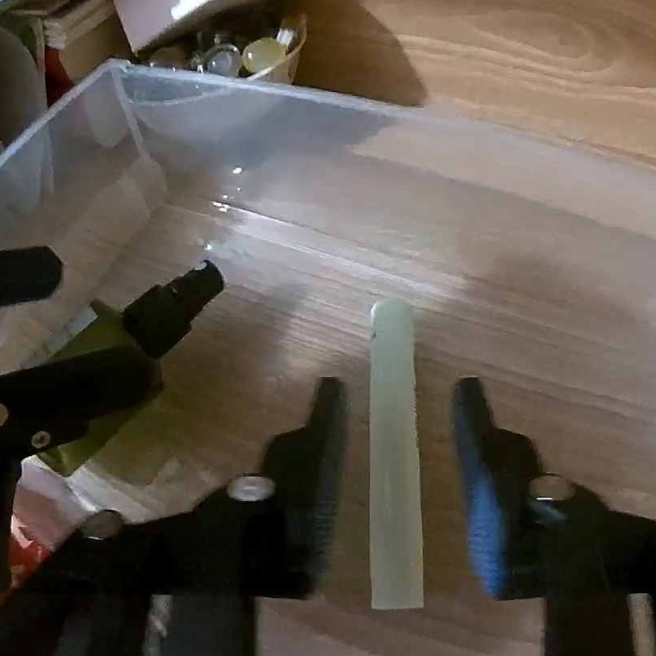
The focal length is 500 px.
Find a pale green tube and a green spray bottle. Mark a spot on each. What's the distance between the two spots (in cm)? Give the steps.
Pale green tube: pixel (394, 455), depth ≈ 14.7 cm
Green spray bottle: pixel (110, 430), depth ≈ 14.7 cm
Offset in the image plane ≈ 9.9 cm
Depth offset = 14.7 − 14.7 = 0.0 cm
Distance = √(offset in the image plane² + depth offset²) = √(9.9² + 0.0²) = 9.9 cm
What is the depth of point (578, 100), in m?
0.25
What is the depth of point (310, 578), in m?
0.07
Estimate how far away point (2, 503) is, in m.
0.06
